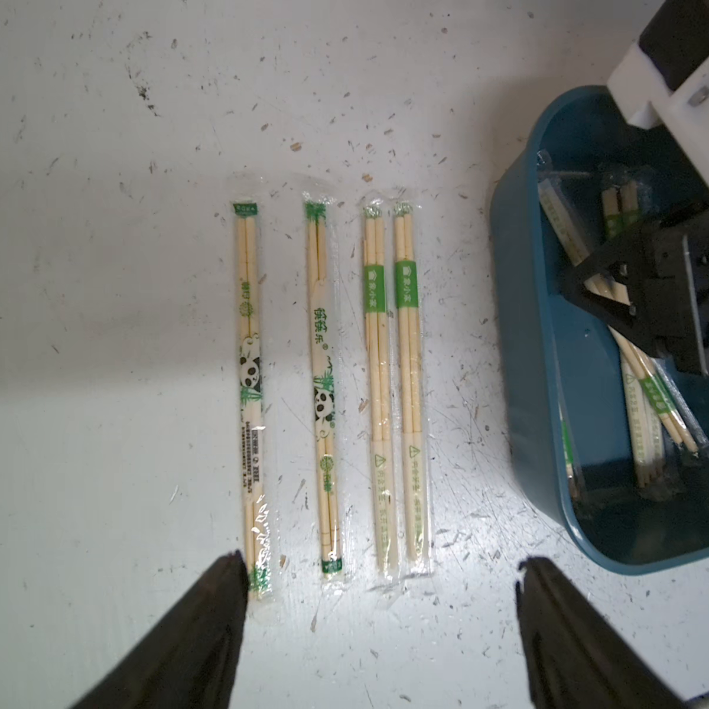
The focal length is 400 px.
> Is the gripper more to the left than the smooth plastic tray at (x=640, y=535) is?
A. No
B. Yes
B.
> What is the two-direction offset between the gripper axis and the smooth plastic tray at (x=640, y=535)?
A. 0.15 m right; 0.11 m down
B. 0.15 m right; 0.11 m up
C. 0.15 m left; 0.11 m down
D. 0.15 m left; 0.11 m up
A.
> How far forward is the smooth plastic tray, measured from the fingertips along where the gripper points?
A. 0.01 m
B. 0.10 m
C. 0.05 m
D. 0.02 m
B.
